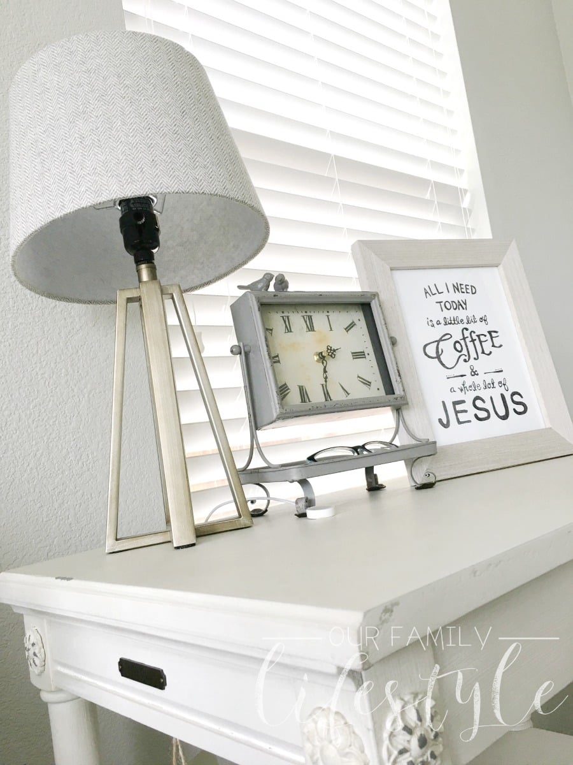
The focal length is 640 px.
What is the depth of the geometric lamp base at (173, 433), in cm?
66.0
